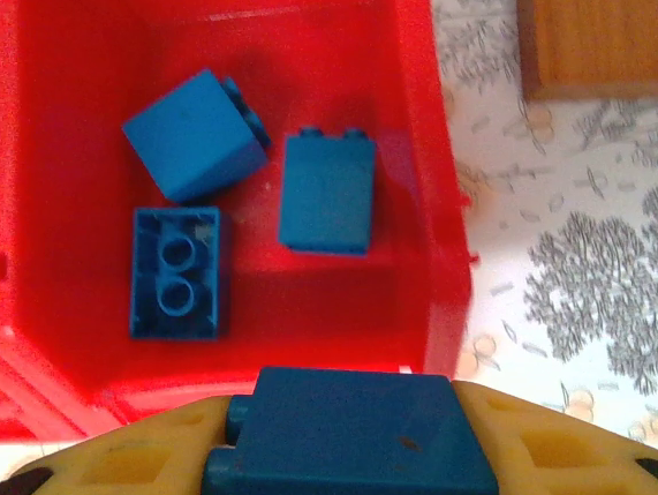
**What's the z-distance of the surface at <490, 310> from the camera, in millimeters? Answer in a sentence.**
Seen from the camera, the surface at <490, 310> lies at a depth of 180 mm.

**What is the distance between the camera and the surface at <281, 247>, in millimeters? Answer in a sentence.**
The distance between the lens and the surface at <281, 247> is 185 mm.

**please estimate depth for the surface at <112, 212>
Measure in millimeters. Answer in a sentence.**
The z-distance from the camera to the surface at <112, 212> is 156 mm.

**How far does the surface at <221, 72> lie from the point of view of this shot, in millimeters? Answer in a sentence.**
From the viewpoint of this photo, the surface at <221, 72> is 194 mm away.

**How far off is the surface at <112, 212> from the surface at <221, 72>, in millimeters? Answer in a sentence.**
A straight line from the surface at <221, 72> to the surface at <112, 212> would be 80 mm long.

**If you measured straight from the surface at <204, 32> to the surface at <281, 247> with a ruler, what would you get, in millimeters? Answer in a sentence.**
The surface at <281, 247> lies at a distance from the surface at <204, 32> of about 102 mm.

